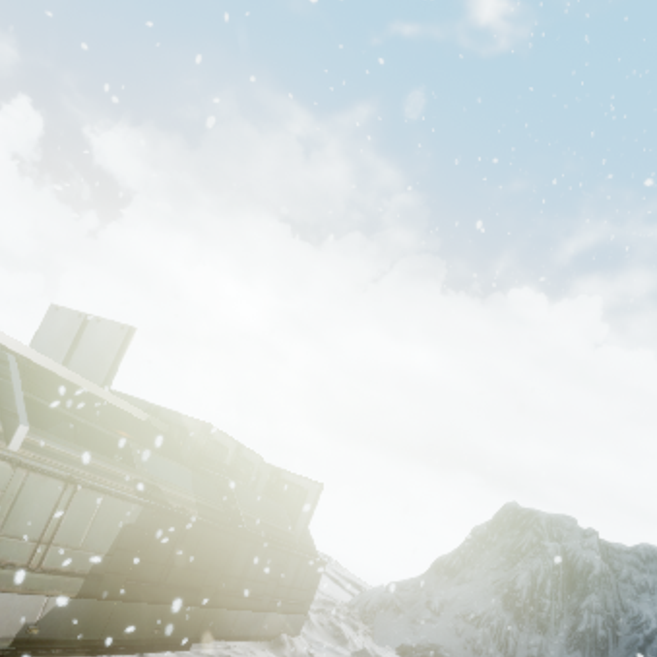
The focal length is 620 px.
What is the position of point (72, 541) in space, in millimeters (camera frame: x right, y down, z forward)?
(-4117, 3452, 9367)

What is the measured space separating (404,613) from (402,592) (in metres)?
4.89

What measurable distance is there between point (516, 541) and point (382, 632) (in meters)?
10.8

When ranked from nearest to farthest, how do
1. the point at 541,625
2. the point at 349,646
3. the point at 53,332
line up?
the point at 53,332
the point at 349,646
the point at 541,625

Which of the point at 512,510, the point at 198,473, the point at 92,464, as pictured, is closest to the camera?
the point at 92,464

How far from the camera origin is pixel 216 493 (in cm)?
1476

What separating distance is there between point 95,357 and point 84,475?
883cm

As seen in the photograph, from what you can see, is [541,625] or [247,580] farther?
[541,625]

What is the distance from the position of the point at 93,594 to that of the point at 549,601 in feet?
93.8

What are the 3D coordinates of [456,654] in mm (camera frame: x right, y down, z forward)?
(6309, 16333, 29683)

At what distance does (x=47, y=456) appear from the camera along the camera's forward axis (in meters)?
9.09

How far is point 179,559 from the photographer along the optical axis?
40.1 feet

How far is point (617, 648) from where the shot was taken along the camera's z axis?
30879 millimetres

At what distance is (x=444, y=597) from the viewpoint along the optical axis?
33709 mm

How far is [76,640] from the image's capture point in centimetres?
988

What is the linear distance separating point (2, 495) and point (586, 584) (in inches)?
1292

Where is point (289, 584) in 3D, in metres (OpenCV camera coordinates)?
(-1.20, 7.78, 17.88)

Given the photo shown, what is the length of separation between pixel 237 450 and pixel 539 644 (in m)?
22.3

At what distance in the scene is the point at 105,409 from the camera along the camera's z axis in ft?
43.3

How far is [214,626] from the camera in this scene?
1420 centimetres

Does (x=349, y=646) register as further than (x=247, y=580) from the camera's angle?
Yes

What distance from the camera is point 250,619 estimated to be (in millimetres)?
15966

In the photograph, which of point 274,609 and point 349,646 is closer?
point 274,609
